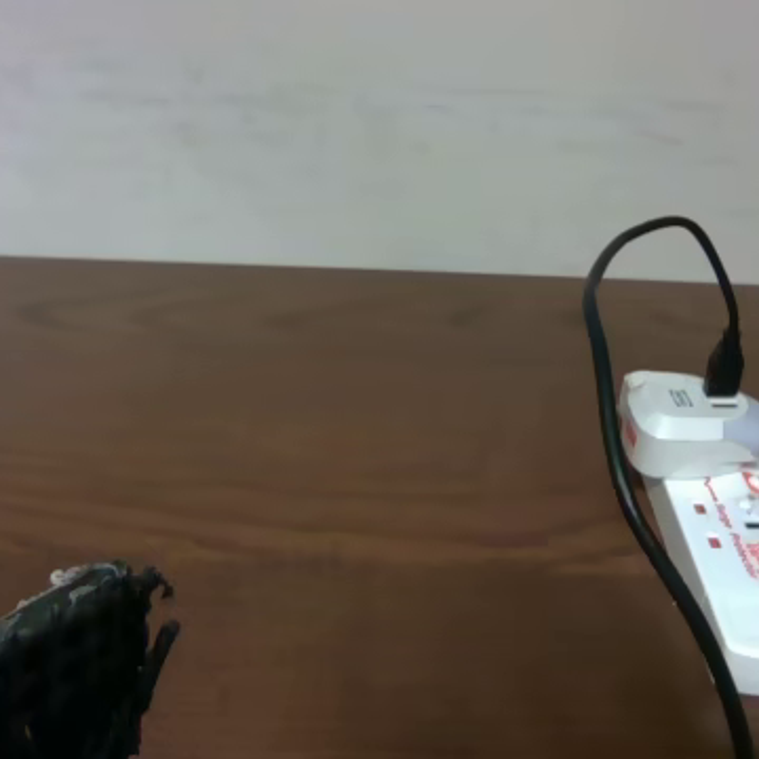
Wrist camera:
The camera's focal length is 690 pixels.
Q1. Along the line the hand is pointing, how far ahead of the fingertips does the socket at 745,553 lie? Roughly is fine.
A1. roughly 169mm

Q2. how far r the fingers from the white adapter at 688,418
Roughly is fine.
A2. roughly 261mm

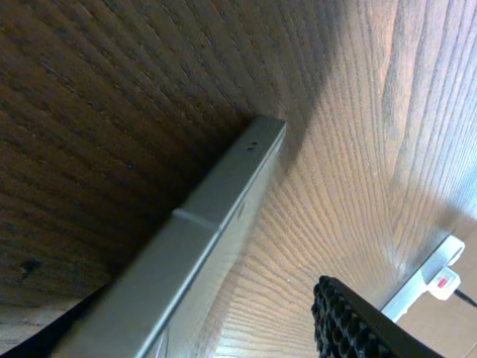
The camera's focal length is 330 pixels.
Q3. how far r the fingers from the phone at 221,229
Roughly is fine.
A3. roughly 46mm

